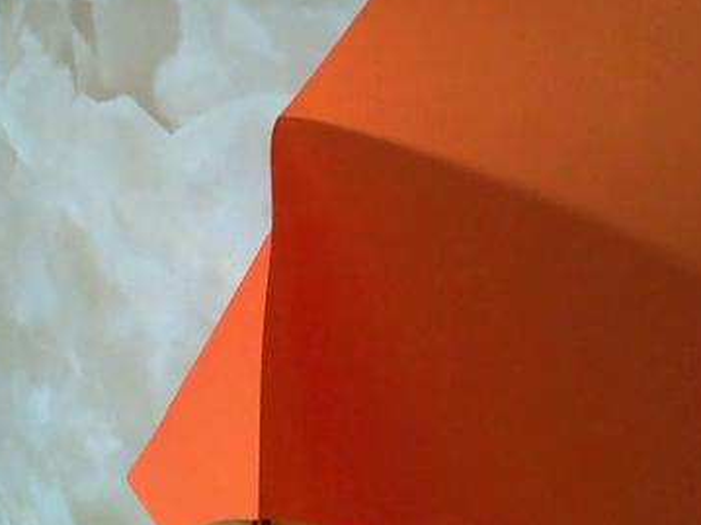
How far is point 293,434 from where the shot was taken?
128 millimetres

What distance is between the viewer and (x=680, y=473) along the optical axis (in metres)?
0.096

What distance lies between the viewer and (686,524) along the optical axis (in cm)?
9.6

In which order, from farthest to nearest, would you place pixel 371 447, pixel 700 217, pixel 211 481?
pixel 211 481 > pixel 371 447 > pixel 700 217

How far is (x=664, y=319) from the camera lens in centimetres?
9.6

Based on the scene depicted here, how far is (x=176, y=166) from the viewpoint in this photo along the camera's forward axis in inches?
5.91

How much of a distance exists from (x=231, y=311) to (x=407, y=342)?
0.138 feet

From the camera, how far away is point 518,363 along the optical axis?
107 millimetres

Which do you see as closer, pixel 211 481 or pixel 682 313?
pixel 682 313

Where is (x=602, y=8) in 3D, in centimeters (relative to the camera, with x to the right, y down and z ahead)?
(3.0, -3.1, 9.7)

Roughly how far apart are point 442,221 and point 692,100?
0.035 meters

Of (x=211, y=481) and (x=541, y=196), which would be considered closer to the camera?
(x=541, y=196)

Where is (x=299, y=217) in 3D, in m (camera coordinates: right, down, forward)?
(-0.009, -0.007, 0.127)

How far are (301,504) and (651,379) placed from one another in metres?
0.060

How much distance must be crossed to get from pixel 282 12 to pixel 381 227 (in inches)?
1.65

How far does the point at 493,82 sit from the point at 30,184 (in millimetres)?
128

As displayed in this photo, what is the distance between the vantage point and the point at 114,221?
0.165 m

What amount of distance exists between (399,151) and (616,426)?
48mm

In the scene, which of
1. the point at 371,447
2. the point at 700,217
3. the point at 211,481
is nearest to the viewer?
the point at 700,217

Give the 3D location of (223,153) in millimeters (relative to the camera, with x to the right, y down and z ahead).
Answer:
(-24, -20, 142)

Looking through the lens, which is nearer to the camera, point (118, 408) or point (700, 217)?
point (700, 217)

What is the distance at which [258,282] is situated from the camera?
0.139 meters

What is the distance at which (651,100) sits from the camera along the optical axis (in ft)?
0.310
